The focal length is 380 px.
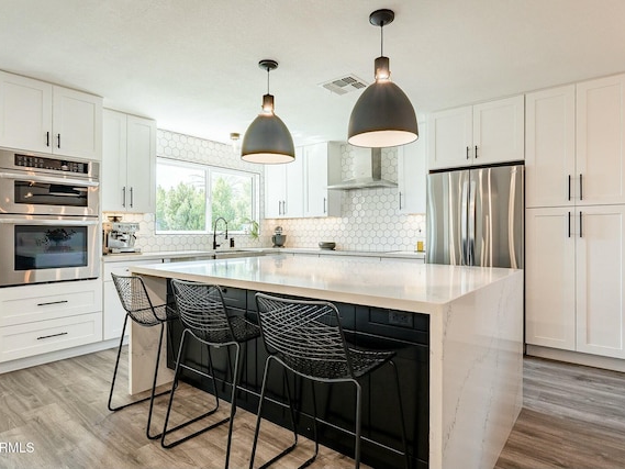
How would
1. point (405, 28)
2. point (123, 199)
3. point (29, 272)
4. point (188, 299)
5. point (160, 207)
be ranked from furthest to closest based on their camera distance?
1. point (160, 207)
2. point (123, 199)
3. point (29, 272)
4. point (405, 28)
5. point (188, 299)

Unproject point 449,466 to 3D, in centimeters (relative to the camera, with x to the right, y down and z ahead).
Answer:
(49, 82, 136)

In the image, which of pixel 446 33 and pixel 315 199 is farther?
pixel 315 199

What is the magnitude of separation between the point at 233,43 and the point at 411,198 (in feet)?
9.11

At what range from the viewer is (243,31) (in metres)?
2.49

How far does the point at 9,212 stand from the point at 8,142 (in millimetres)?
572

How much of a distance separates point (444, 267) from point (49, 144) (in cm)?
342

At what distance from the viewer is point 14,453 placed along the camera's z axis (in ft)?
6.36

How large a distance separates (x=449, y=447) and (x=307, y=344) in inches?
24.3

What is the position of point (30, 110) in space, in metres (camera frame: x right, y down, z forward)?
(-2.40, -1.05, 3.20)

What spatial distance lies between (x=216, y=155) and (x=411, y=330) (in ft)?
14.9

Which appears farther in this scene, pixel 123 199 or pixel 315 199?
pixel 315 199

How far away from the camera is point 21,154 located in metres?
3.17

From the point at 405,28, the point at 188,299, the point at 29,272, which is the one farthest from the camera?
the point at 29,272

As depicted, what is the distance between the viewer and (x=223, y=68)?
120 inches

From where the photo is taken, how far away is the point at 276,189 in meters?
6.01

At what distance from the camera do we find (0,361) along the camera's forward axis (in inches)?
119

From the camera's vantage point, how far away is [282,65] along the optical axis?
2.98 metres

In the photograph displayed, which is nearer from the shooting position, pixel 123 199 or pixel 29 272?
pixel 29 272

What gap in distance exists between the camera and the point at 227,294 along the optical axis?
7.91 ft

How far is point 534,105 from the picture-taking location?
3.52m

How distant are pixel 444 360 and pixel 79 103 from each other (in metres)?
3.79

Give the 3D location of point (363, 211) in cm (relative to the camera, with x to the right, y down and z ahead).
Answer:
(72, -33, 544)
